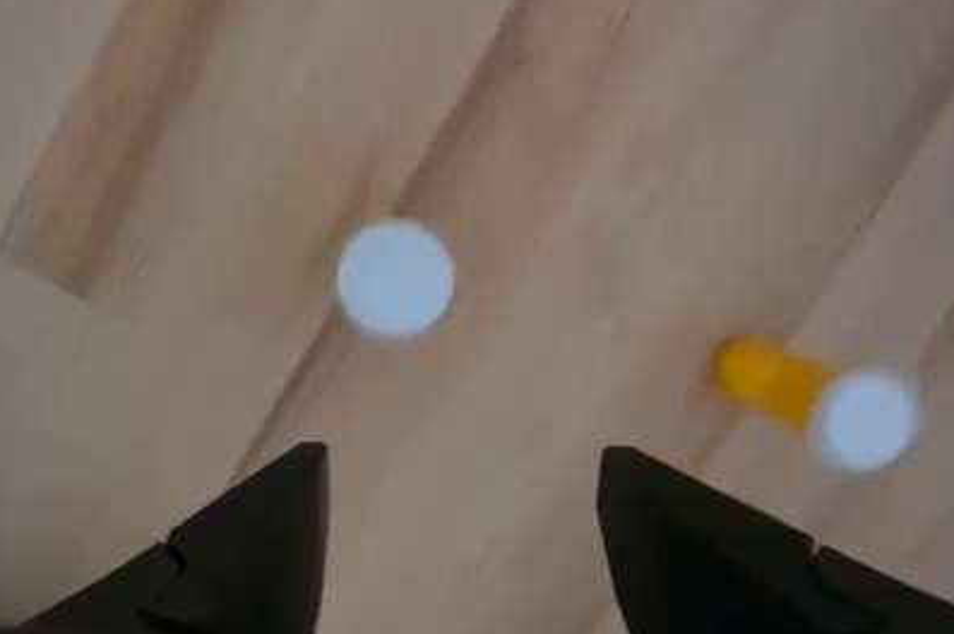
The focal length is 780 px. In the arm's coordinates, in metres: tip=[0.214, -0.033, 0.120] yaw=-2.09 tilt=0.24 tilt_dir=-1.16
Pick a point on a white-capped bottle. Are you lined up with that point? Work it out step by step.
White-capped bottle: at (395, 279)
Where the gripper would land: (373, 344)
Error right in the image ≈ -0.001 m
Error up in the image ≈ 0.024 m
Image right, in the arm's axes = (cos(yaw), sin(yaw)) = (cos(-2.09), sin(-2.09)) = (-0.496, -0.868)
Image up, in the arm's axes = (-sin(yaw), cos(yaw)) = (0.868, -0.496)
Move = error right × image right + error up × image up = -0.001 × (-0.496, -0.868) + 0.024 × (0.868, -0.496) = (0.021, -0.011) m
Target = tip + move = (0.214, -0.033) + (0.021, -0.011) = (0.235, -0.044) m
Length of the move = √(0.021² + (-0.011)²) = 0.024 m
Lined up (within 0.02 m)? 0.024 ≥ 0.02, so no
